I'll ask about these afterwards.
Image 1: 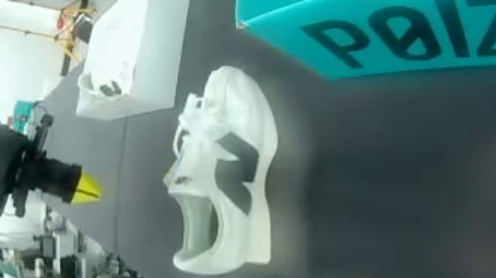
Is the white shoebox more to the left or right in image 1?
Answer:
left
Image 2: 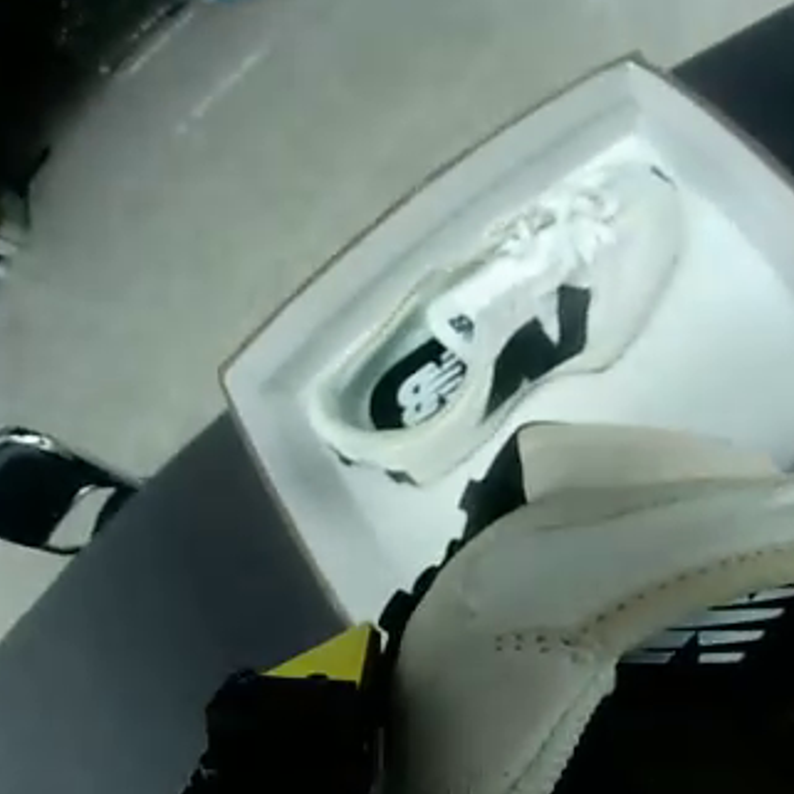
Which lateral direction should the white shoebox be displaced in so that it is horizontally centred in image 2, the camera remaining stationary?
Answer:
left
